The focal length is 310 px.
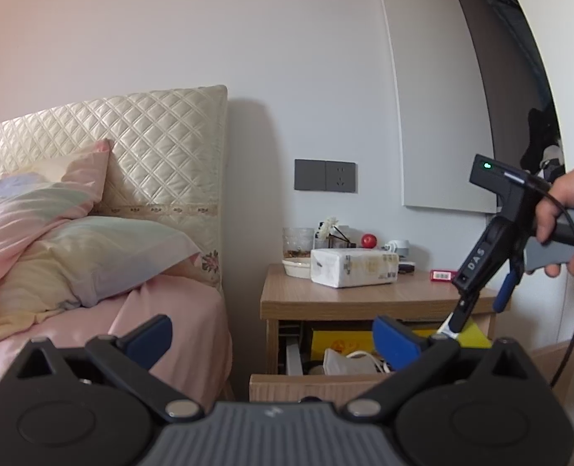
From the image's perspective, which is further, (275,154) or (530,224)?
(275,154)

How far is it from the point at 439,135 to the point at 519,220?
2.386 ft

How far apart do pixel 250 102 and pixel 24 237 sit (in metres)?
0.705

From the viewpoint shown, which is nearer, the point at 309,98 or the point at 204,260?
the point at 204,260

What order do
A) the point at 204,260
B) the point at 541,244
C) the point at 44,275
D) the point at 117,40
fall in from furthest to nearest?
the point at 117,40 > the point at 204,260 > the point at 44,275 > the point at 541,244

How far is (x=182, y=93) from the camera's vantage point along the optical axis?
72.7cm

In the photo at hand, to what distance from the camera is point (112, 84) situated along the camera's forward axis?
0.811m

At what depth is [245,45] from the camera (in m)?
0.838

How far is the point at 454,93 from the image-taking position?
2.770 feet

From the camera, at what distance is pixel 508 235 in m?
0.238

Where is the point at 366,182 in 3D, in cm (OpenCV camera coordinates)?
(22.7, -14.7, 86.4)

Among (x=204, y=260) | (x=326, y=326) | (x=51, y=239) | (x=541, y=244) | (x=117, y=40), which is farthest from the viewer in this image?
(x=117, y=40)

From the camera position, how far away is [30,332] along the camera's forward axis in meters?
0.215

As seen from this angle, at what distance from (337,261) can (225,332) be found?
0.889ft

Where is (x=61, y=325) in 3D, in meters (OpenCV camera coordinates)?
(-0.239, 0.096, 0.254)

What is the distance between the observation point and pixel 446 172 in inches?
33.44

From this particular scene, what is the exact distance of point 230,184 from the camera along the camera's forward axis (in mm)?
840

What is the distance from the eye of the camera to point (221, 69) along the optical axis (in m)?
0.836

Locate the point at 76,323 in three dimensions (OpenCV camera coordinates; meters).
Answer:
(-0.227, 0.096, 0.268)

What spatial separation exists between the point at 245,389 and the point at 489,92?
127.5cm

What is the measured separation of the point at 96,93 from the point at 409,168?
1.026m

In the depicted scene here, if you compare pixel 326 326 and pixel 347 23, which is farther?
pixel 347 23

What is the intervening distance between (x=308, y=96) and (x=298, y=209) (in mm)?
341
